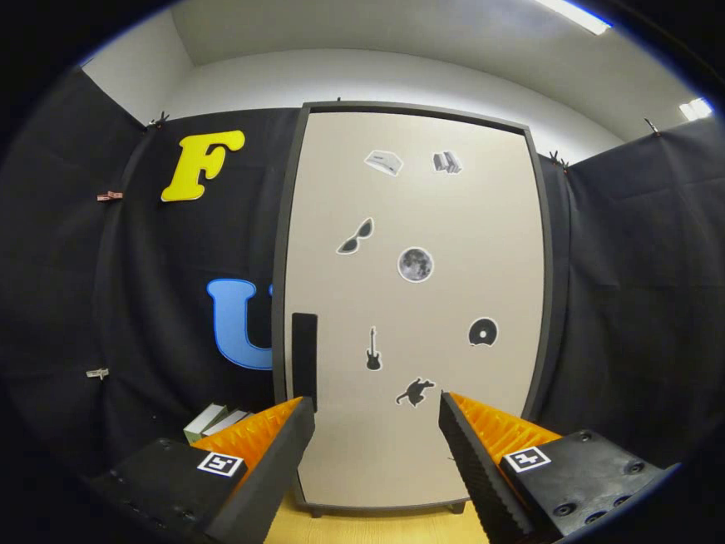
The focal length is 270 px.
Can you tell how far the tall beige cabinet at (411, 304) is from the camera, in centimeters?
Close to 33.0 centimeters.

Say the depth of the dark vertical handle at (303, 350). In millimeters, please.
Around 327 millimeters.

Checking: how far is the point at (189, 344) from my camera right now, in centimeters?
Roughly 74.1 centimeters from the viewpoint.

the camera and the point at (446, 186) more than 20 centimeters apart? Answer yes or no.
Yes.

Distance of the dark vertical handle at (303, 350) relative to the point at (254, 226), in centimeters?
Best guess: 58.7 centimeters.

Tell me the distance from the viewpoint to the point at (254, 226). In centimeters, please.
Roughly 78.0 centimeters.

